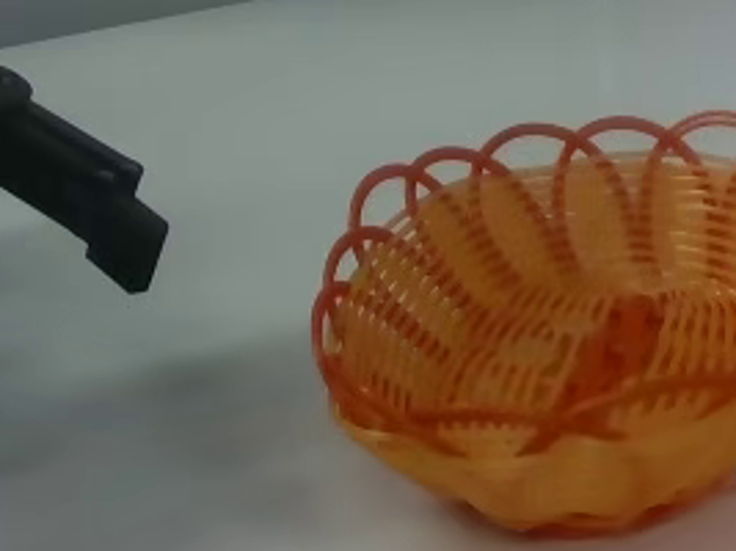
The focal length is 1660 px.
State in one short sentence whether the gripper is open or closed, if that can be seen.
Only one dark finger is in view, so I can't tell whether the gripper is open or closed.
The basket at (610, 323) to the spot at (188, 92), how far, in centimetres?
37.1cm
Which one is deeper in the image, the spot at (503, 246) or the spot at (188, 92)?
the spot at (188, 92)
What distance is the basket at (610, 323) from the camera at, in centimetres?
46.5cm
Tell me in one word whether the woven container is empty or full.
Empty
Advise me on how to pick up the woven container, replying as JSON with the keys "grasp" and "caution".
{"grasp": "pinch the side wall just below the looped rim", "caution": "grip gently so the thin strands don't bend"}
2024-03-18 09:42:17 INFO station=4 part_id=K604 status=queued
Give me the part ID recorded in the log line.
The part ID is K604.
